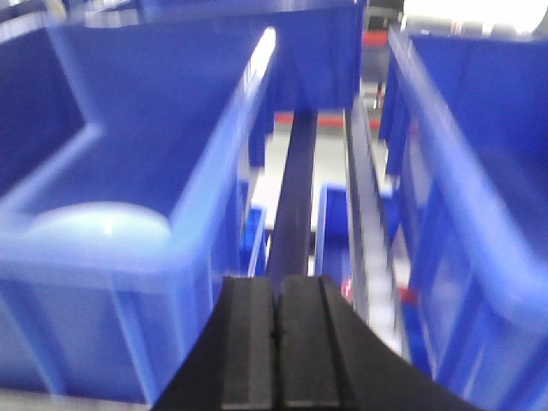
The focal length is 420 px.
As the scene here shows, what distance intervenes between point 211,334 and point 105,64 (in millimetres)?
612

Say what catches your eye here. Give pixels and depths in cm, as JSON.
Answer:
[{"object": "blue bin", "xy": [172, 128], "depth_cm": 65.6}]

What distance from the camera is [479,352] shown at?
0.781 ft

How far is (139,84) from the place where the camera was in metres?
0.625

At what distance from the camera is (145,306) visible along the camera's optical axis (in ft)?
0.751

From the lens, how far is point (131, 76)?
620 millimetres

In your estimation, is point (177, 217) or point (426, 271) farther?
point (426, 271)

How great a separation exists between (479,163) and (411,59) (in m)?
0.249

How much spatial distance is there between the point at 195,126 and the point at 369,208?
0.971 ft

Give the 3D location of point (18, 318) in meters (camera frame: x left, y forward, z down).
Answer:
(0.148, 0.246, 0.074)

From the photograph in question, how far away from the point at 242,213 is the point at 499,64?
406 millimetres

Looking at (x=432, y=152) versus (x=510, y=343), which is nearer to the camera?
(x=510, y=343)

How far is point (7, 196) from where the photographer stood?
520 millimetres

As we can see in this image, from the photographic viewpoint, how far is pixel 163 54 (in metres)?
0.595

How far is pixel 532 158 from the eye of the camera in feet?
2.009

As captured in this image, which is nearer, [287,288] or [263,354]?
[263,354]

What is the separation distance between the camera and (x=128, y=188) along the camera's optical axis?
54.2 centimetres

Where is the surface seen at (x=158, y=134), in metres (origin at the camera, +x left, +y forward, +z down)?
(0.180, 0.660, -0.087)
